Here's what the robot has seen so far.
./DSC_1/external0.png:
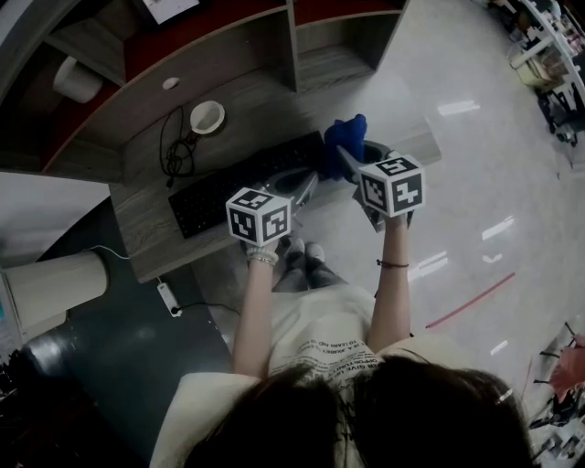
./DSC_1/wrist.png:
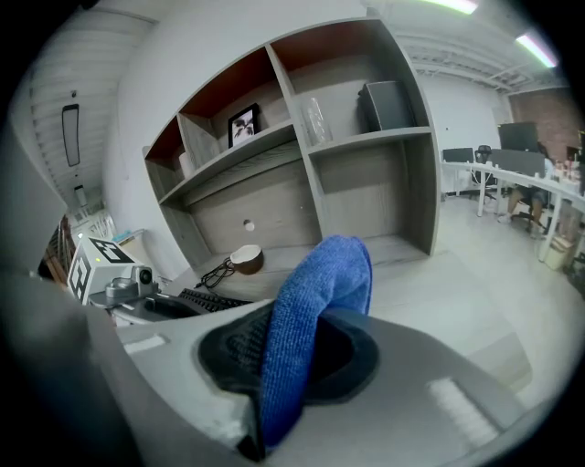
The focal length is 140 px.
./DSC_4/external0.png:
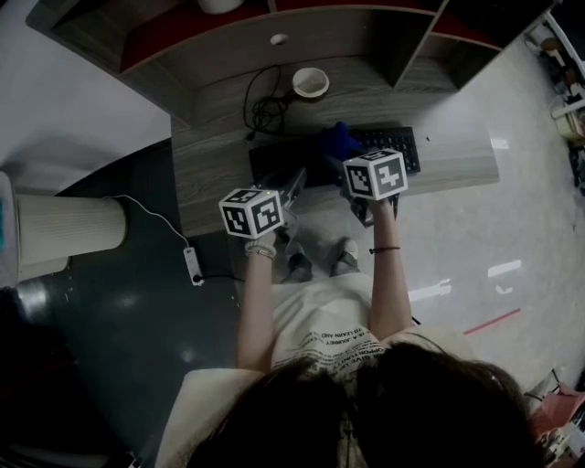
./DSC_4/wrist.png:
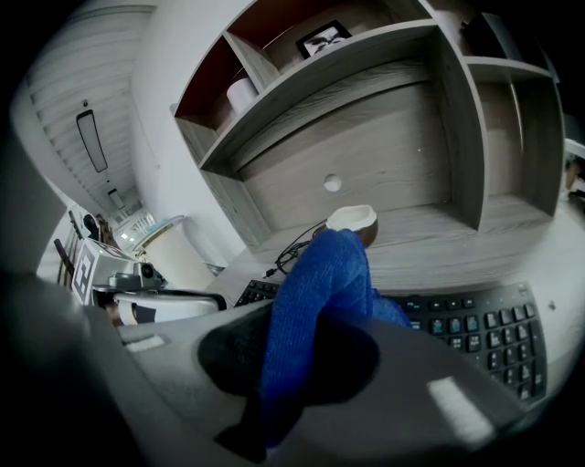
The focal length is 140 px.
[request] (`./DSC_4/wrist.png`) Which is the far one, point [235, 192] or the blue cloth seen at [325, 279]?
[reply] Point [235, 192], it's more distant.
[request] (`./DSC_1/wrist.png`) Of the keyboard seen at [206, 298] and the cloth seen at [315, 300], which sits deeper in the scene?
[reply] Farther: the keyboard
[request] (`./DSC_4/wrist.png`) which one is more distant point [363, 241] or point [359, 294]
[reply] My answer is point [363, 241].
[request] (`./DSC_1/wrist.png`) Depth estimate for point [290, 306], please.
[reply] That's 2.8 inches.
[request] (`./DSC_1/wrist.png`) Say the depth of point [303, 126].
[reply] Maybe 9.3 inches.
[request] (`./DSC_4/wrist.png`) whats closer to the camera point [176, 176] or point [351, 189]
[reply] Looks like point [351, 189].
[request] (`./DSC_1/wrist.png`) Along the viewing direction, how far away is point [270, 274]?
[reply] 15.1 inches.
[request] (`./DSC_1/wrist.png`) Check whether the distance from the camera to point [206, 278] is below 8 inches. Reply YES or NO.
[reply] NO
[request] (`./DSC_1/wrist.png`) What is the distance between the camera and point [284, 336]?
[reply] That's 2.7 inches.
